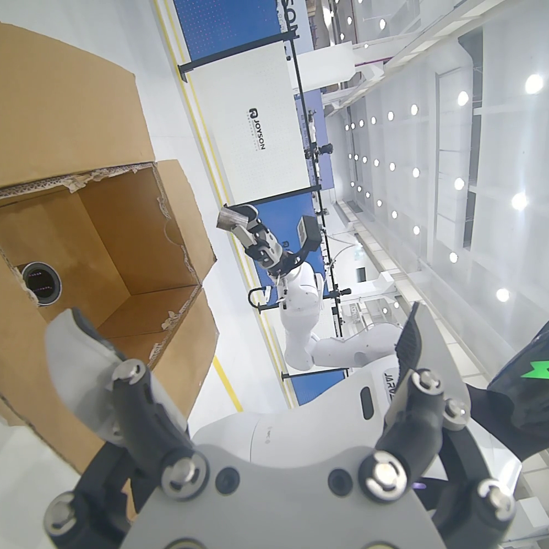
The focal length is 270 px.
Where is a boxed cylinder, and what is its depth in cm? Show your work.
Position in the image: (40, 283)
Opposite edges: (33, 261), (52, 303)
Size in the image = sqrt((52 - 33)^2 + (303 - 261)^2) = 46 px
Physical size: about 5.1 cm
Distance = focal length * physical size / size in the image = 270 * 5.1 / 46 = 29.9 cm
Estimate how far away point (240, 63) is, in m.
2.38
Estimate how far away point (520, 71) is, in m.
3.81
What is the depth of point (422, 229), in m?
6.59
